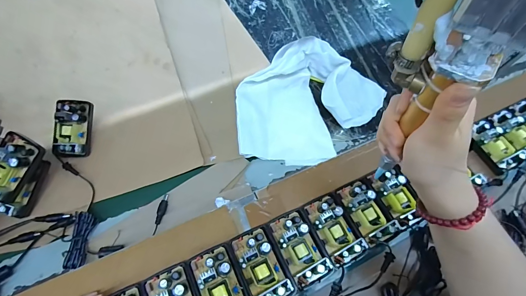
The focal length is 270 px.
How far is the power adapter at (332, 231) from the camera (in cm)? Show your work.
Edge pixels: (314, 200), (356, 260)
Physical span ≈ 8.7 cm
Span in the image = sqrt((356 - 314)^2 + (260 - 200)^2) = 73 px
Distance = focal length * physical span / span in the image = 270 * 8.7 / 73 = 32.2 cm
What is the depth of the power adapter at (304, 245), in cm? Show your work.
Edge pixels: (281, 216), (319, 281)
Physical span ≈ 8.7 cm
Span in the image = sqrt((319 - 281)^2 + (281 - 216)^2) = 75 px
Distance = focal length * physical span / span in the image = 270 * 8.7 / 75 = 31.3 cm
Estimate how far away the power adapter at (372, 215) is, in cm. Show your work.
Edge pixels: (346, 186), (389, 242)
Physical span ≈ 8.8 cm
Span in the image = sqrt((389 - 346)^2 + (242 - 186)^2) = 71 px
Distance = focal length * physical span / span in the image = 270 * 8.8 / 71 = 33.5 cm
